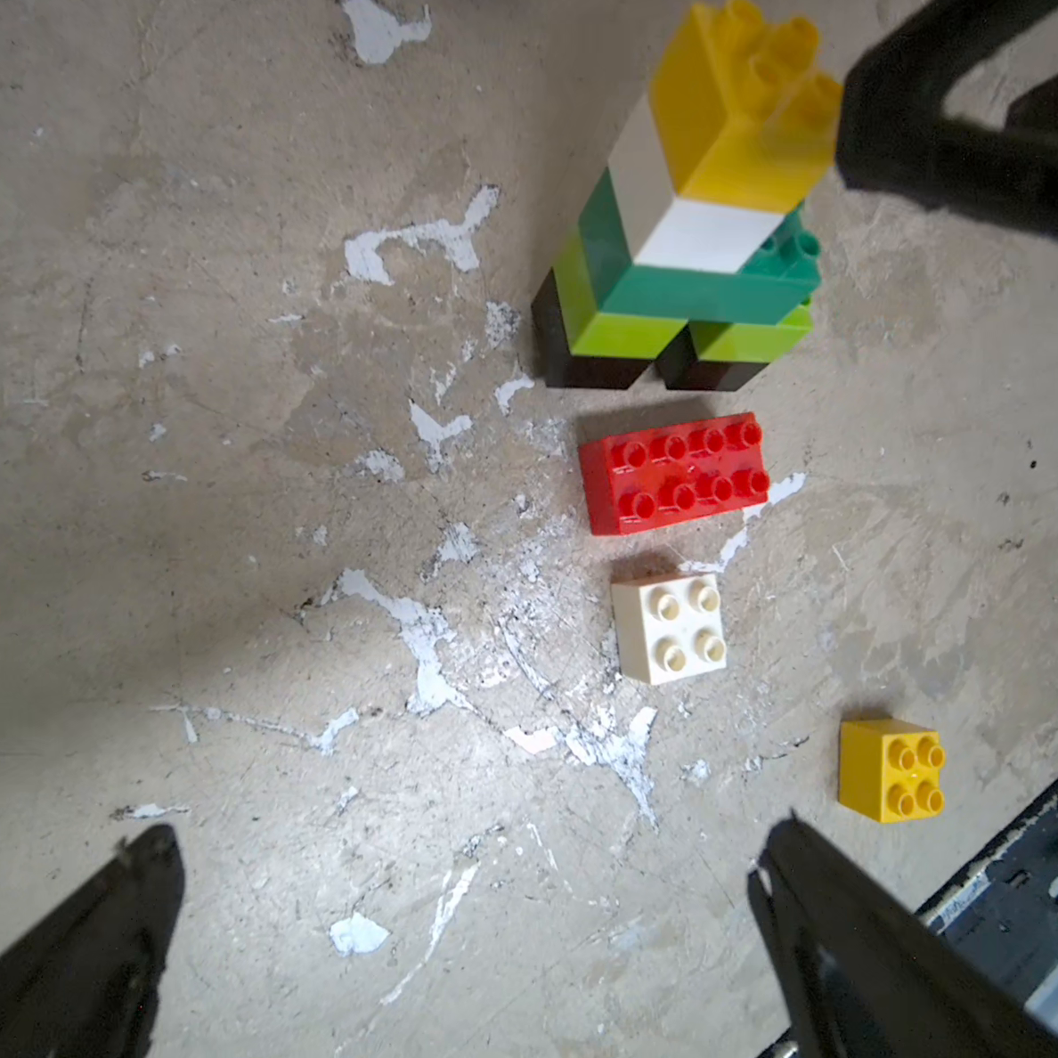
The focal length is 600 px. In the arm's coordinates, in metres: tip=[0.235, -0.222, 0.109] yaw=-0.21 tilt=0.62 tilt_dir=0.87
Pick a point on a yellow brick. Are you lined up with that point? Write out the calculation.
Yellow brick: at (891, 754)
Spot straight below the gripper: (381, 713)
Offset right in the image ≈ 0.197 m
Offset up in the image ≈ -0.028 m
Image right, in the arm's axes = (cos(yaw), sin(yaw)) = (cos(-0.21), sin(-0.21)) = (0.978, -0.208)
Image up, in the arm's axes = (-sin(yaw), cos(yaw)) = (0.208, 0.978)
Move = offset right * image right + offset up * image up = 0.197 * (0.978, -0.208) + (-0.028) * (0.208, 0.978) = (0.187, -0.068) m
New position = tip + move = (0.235, -0.222) + (0.187, -0.068) = (0.422, -0.290) m
Length of the move = sqrt(0.187^2 + (-0.068)^2) = 0.199 m
Lined up (within 0.02 m)? 0.199 >= 0.02, so no
